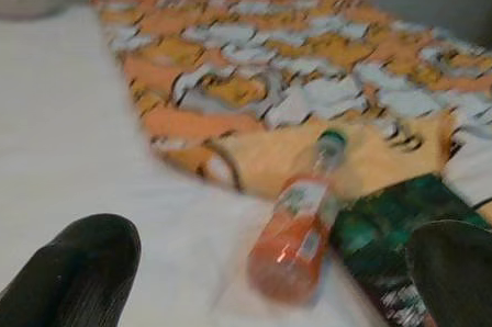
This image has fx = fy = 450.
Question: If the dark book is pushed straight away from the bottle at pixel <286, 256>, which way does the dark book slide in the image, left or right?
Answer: right

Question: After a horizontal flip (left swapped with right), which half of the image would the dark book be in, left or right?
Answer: left

